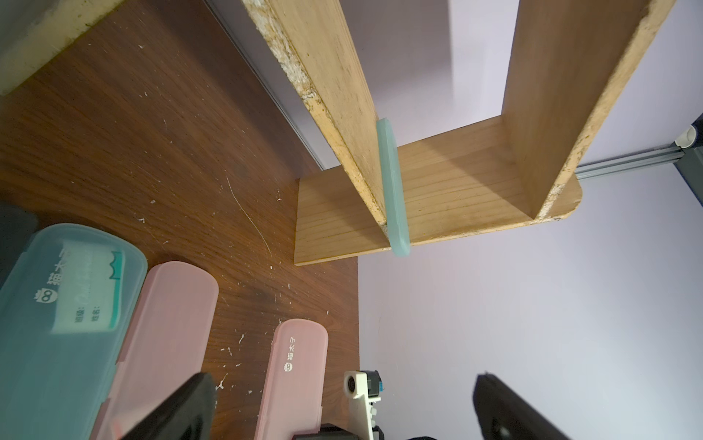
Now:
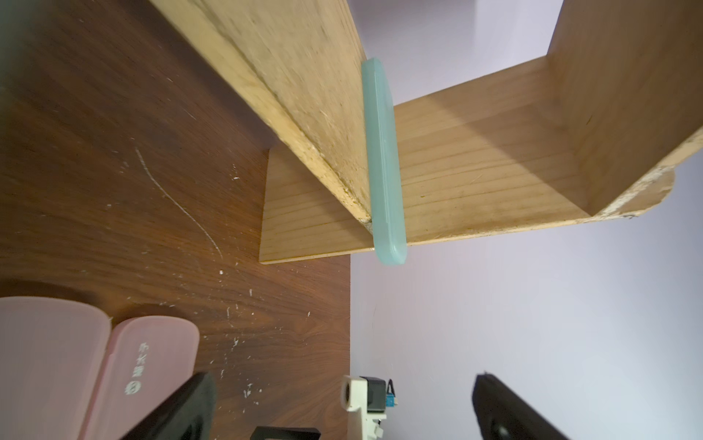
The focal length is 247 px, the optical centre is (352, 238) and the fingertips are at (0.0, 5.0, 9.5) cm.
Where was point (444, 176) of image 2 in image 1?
[435, 196]
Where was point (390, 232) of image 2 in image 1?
[399, 231]
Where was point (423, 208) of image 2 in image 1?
[421, 218]
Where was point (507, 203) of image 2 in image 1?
[479, 213]
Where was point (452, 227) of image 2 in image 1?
[442, 230]
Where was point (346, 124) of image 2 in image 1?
[372, 161]
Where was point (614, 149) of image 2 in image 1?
[537, 175]
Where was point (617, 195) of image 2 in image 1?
[542, 204]
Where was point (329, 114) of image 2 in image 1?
[365, 156]
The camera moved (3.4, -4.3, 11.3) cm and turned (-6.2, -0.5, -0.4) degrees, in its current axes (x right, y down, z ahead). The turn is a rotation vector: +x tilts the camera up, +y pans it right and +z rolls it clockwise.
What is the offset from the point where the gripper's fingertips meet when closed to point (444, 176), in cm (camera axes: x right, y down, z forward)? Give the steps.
In image 1: (435, 196)
Lens distortion: small
Corrected for the turn = (435, 196) rotated by (6.2, 0.5, 0.4) degrees = (440, 168)
Parallax in y = 168 - 176 = -8 px, too small to triangulate
Estimated depth: about 30.6 cm
Right of the camera: about 11.5 cm
Down from the camera: about -7.2 cm
Offset = (right, down, depth) - fingertips = (11.5, -7.2, 30.6) - (0.0, 5.0, 9.5) = (11.5, -12.2, 21.1) cm
Between the fingers? no
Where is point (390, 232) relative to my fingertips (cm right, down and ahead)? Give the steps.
In image 1: (399, 231)
Lens distortion: small
Corrected for the turn = (399, 231) rotated by (6.2, 0.5, 0.4) degrees = (402, 204)
Parallax in y = 204 - 232 = -28 px
Pixels from centre = 204 - 238 = -34 px
Depth = (focal length * move down - pixels from centre * move ahead) / parallax = (247 * (-4.3) - (-34) * 11.3) / (-28) = (-1062.1 - (-384.2)) / (-28) = -677.9 / (-28) = 24.2 cm
Right of the camera = (x - centre x) * depth / focal length = (390 - 352) * 24.2 / 247 = 3.7 cm
Down from the camera = (y - centre y) * depth / focal length = (232 - 238) * 24.2 / 247 = -0.6 cm
Offset = (right, down, depth) - fingertips = (3.7, -0.6, 24.2) - (0.0, 5.0, 9.5) = (3.7, -5.6, 14.7) cm
Between the fingers? no
